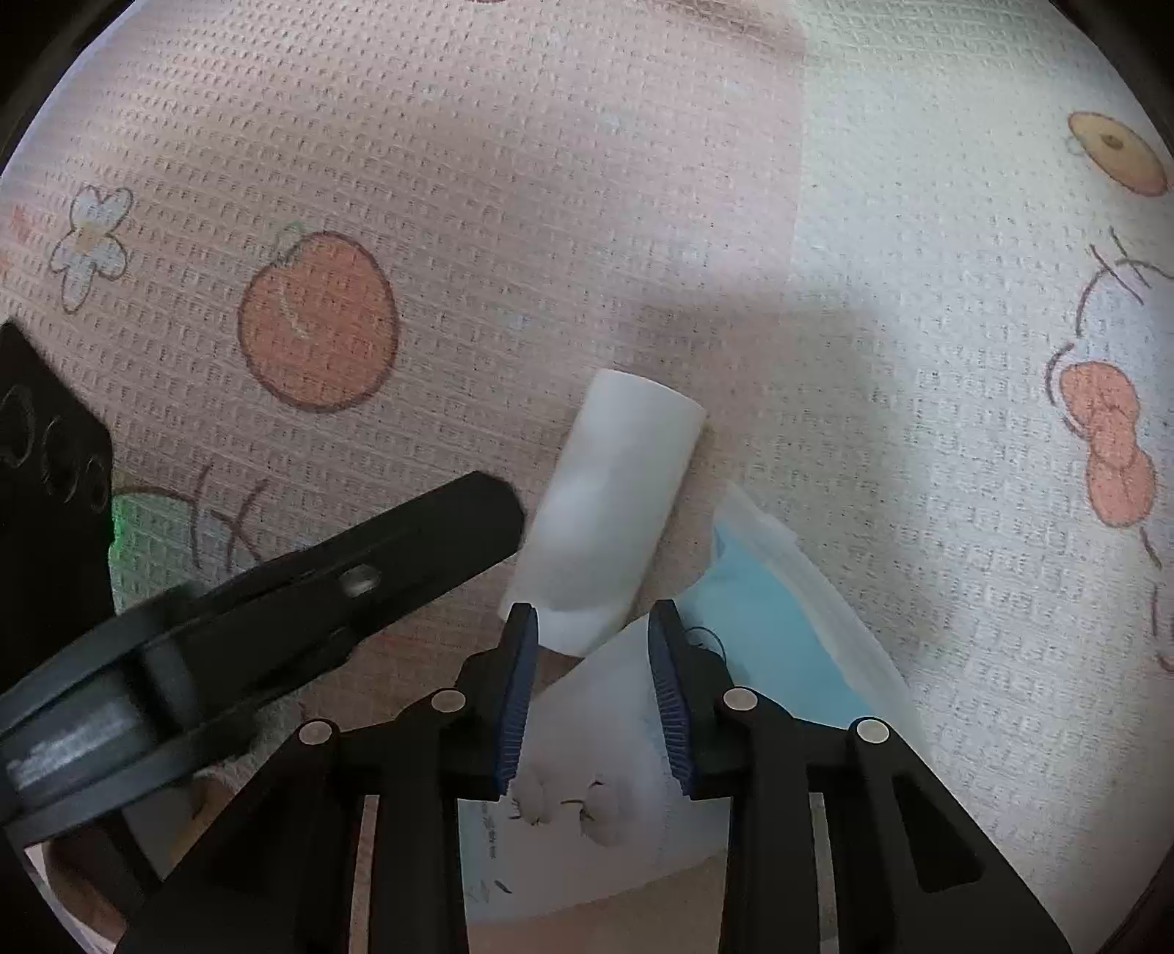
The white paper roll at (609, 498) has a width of 4.8 centimetres.
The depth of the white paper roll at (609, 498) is 16.8 centimetres.
